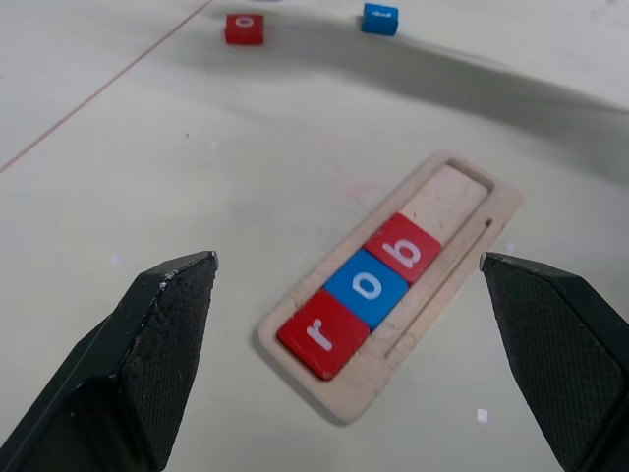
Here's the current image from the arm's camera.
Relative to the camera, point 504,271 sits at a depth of 93 mm.
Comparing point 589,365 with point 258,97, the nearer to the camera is point 589,365.
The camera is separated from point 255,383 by 164 mm.
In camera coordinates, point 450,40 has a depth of 324 mm.
